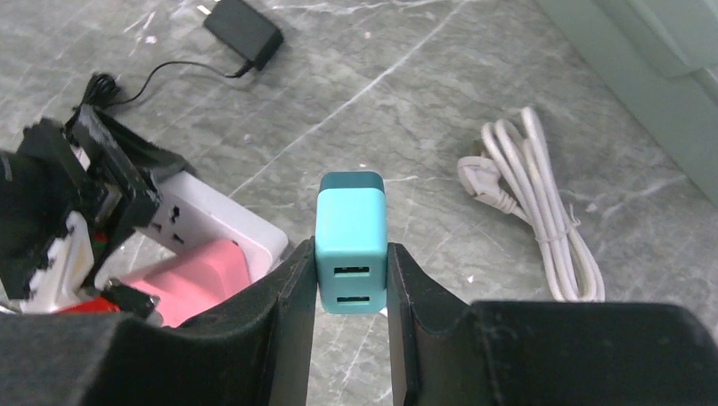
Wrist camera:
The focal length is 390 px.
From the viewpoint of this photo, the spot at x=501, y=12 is 12.5 inches away.
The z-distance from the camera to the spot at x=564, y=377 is 1.2 inches.
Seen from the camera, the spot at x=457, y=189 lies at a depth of 12.9 inches.
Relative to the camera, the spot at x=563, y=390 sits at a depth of 1.2 inches.
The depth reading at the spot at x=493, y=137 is 11.9 inches.
